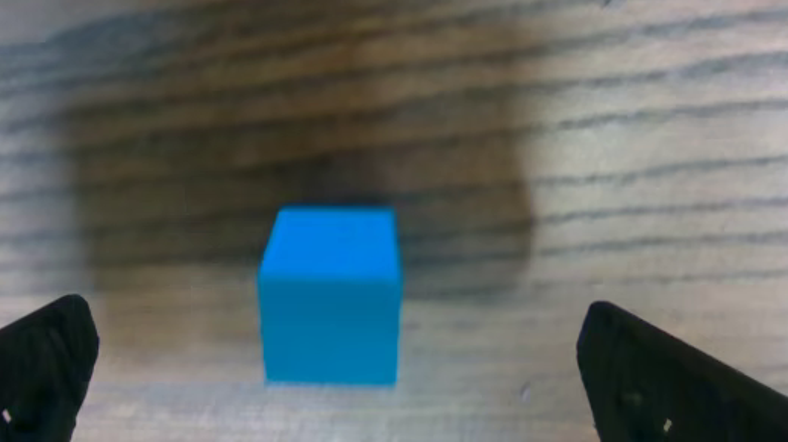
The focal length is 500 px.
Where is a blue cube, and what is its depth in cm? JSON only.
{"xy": [332, 292], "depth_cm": 8.9}
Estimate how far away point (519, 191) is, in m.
0.11
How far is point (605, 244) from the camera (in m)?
0.11
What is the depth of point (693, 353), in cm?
7.5
